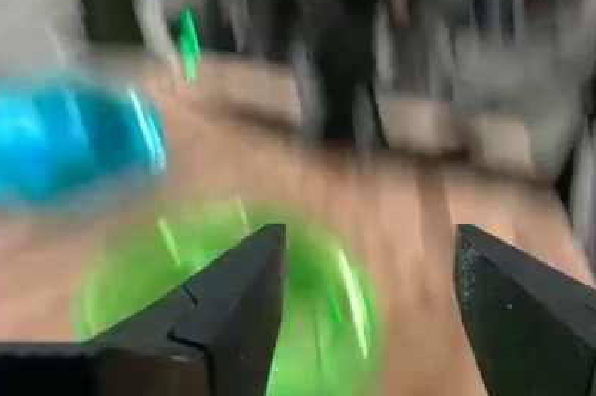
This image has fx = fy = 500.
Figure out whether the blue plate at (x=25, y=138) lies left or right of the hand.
Left.

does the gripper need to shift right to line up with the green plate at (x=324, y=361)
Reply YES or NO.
NO.

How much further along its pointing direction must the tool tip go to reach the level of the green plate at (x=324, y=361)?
0.119 meters.

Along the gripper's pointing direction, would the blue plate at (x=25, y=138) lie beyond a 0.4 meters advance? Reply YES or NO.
NO.

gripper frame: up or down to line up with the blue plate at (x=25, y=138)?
Down.

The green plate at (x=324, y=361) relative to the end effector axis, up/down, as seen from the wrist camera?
Down: 0.139 meters.

